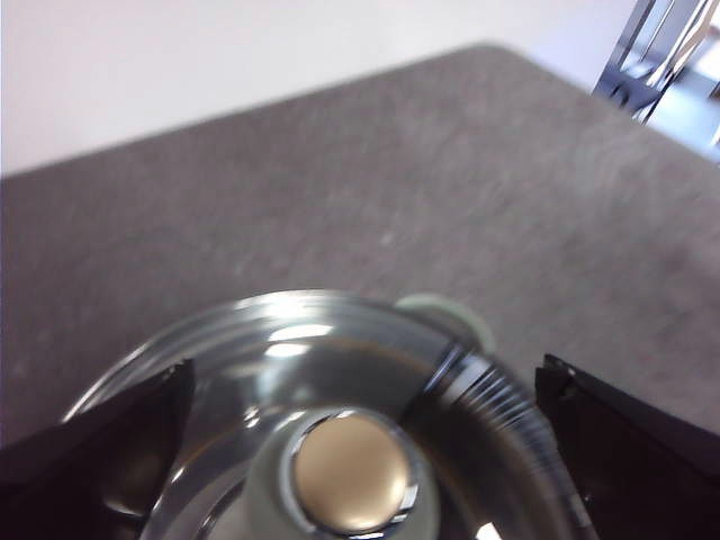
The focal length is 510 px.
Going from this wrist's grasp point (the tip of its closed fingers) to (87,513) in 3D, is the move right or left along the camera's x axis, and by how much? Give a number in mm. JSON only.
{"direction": "left", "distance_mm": 48}

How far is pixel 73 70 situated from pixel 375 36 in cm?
41.7

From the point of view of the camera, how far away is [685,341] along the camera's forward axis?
507 millimetres

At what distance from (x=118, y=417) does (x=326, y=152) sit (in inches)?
22.12

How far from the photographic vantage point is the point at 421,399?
0.29 metres

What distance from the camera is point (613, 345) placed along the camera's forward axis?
0.49 m

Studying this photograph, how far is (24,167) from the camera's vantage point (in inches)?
20.85

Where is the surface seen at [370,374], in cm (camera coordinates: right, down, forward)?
(0.1, 5.8, 28.6)

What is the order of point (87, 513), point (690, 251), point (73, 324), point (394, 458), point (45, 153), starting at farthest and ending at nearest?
point (690, 251)
point (45, 153)
point (73, 324)
point (394, 458)
point (87, 513)

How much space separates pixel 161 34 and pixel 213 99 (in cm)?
10.5

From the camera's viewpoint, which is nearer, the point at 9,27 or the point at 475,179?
the point at 9,27

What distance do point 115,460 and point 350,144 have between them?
59.0 centimetres

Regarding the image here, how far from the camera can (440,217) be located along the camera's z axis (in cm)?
57.8

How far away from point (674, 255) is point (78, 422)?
2.126ft

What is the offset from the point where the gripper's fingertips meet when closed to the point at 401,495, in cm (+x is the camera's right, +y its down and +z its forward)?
(1.1, 5.0, 4.2)

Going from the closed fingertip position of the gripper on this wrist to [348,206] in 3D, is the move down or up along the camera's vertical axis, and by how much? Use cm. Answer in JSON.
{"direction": "up", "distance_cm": 9.8}

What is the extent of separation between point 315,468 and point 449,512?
0.525 ft

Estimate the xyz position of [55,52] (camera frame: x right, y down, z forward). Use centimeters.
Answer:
(-29.2, -20.4, 47.8)

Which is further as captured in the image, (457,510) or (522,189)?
(522,189)

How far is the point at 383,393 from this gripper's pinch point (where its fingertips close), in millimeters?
160

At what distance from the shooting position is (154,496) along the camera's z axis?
0.11 metres

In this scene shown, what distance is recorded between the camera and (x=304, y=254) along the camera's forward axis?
1.657ft

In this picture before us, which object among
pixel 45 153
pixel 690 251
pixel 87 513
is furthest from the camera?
pixel 690 251

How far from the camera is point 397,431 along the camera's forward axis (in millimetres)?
193

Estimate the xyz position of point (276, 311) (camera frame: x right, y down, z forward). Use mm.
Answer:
(-50, 22, 277)

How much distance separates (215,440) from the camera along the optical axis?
271mm

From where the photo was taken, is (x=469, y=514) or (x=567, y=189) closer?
(x=469, y=514)
